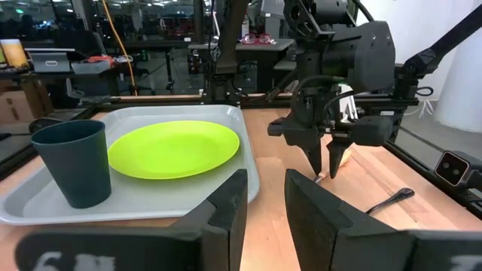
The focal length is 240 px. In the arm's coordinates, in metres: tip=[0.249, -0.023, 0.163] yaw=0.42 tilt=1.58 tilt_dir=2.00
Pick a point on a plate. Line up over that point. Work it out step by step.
Plate: pixel (171, 150)
Spot straight below the gripper: below the image
Gap right in the image ≈ -0.153 m
Gap up in the image ≈ 0.351 m
Image right, in the arm's axes = (cos(yaw), sin(yaw)) = (cos(0.42), sin(0.42)) = (0.913, 0.408)
Image up, in the arm's axes = (-sin(yaw), cos(yaw)) = (-0.408, 0.913)
Move = gap right × image right + gap up × image up = -0.153 × (0.913, 0.408) + 0.351 × (-0.408, 0.913) = (-0.283, 0.258) m
Goal = tip + move = (0.249, -0.023) + (-0.283, 0.258) = (-0.034, 0.235) m
Distance to move = √((-0.283)² + 0.258²) = 0.383 m
Lined up before the move (within 0.02 m)? 0.383 ≥ 0.02, so no
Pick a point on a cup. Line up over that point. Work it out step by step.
Cup: pixel (83, 156)
Spot straight below the gripper: below the image
Gap right in the image ≈ -0.210 m
Gap up in the image ≈ 0.178 m
Image right, in the arm's axes = (cos(yaw), sin(yaw)) = (cos(0.42), sin(0.42)) = (0.913, 0.408)
Image up, in the arm's axes = (-sin(yaw), cos(yaw)) = (-0.408, 0.913)
Move = gap right × image right + gap up × image up = -0.210 × (0.913, 0.408) + 0.178 × (-0.408, 0.913) = (-0.264, 0.077) m
Goal = tip + move = (0.249, -0.023) + (-0.264, 0.077) = (-0.015, 0.054) m
Distance to move = √((-0.264)² + 0.077²) = 0.275 m
Lined up before the move (within 0.02 m)? 0.275 ≥ 0.02, so no
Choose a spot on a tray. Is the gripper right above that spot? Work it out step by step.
Tray: pixel (143, 199)
Spot straight below the gripper: below the image
Gap right in the image ≈ -0.154 m
Gap up in the image ≈ 0.205 m
Image right, in the arm's axes = (cos(yaw), sin(yaw)) = (cos(0.42), sin(0.42)) = (0.913, 0.408)
Image up, in the arm's axes = (-sin(yaw), cos(yaw)) = (-0.408, 0.913)
Move = gap right × image right + gap up × image up = -0.154 × (0.913, 0.408) + 0.205 × (-0.408, 0.913) = (-0.224, 0.124) m
Goal = tip + move = (0.249, -0.023) + (-0.224, 0.124) = (0.025, 0.101) m
Distance to move = √((-0.224)² + 0.124²) = 0.256 m
Lined up (within 0.02 m)? 0.256 ≥ 0.02, so no
